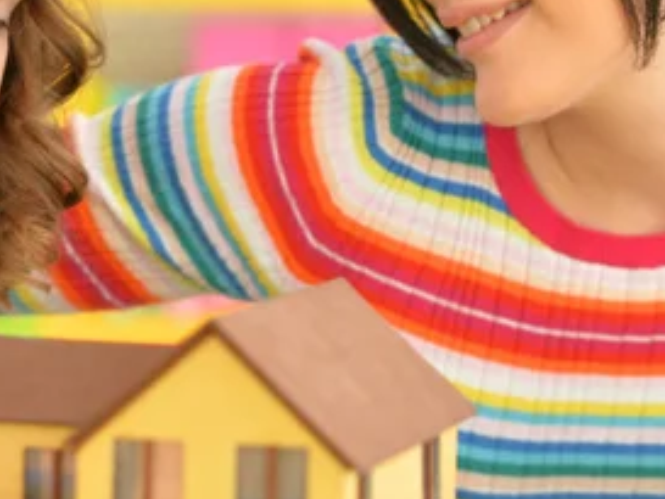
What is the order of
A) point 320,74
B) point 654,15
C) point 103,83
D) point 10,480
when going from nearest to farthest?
point 10,480, point 654,15, point 320,74, point 103,83

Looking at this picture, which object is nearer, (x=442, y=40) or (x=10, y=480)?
(x=10, y=480)

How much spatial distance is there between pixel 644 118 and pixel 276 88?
25cm

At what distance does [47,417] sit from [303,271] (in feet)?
1.93

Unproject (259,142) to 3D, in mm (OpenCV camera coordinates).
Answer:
(-48, -70, 1484)

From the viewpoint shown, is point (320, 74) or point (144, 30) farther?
point (144, 30)

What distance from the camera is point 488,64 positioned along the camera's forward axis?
1.30m

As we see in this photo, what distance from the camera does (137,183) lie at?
1492mm

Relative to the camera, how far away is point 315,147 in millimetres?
1480

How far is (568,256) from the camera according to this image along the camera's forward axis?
1.41 m

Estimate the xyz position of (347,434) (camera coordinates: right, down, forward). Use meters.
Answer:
(0.01, 0.07, 0.86)

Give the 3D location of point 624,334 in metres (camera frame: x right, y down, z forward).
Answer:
(0.18, 0.05, 1.39)

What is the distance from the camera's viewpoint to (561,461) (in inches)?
55.1

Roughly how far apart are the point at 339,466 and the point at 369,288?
1.97 ft

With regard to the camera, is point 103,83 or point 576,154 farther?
point 103,83

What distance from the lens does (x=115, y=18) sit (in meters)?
2.96

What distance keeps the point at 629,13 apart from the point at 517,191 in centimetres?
19

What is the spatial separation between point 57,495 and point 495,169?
597 mm

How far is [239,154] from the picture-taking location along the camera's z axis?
1.48 m

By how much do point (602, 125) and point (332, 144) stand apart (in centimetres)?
18

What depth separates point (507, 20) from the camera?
130 cm

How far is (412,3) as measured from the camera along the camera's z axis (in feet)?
4.80

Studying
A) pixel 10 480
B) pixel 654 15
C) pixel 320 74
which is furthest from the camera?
pixel 320 74
